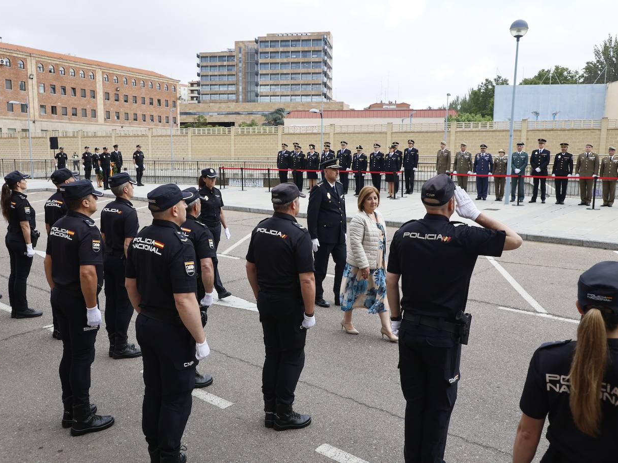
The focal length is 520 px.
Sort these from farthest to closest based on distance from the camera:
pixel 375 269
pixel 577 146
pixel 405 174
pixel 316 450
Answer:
1. pixel 577 146
2. pixel 405 174
3. pixel 375 269
4. pixel 316 450

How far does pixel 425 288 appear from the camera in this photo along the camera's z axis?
3244 mm

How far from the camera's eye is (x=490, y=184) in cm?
2489

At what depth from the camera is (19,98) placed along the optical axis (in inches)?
3076

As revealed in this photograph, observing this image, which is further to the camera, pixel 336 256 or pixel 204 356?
pixel 336 256

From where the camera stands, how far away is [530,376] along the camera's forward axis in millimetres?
2149

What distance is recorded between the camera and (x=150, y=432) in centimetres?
349

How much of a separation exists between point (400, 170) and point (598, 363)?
2074 centimetres

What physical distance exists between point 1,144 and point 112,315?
69.3 meters

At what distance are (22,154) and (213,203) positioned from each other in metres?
65.2

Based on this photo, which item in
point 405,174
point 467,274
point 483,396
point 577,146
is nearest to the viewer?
point 467,274

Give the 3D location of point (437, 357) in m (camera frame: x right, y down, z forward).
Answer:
(0.79, 0.77, 3.19)

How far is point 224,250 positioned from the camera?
11.4 meters

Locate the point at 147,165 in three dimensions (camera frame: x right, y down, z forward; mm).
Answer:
(-11171, -4591, 35343)

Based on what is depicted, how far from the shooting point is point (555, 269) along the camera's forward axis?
377 inches

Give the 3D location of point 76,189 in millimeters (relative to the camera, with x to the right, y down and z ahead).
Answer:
(-1935, -347, 4248)

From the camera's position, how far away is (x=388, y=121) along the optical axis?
7816 cm

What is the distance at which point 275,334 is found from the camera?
4199 millimetres

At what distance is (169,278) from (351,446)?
186 centimetres

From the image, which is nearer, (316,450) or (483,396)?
(316,450)

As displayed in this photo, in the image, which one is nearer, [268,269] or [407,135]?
[268,269]

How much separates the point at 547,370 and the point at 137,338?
2.56 meters

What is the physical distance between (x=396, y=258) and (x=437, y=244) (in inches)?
14.5
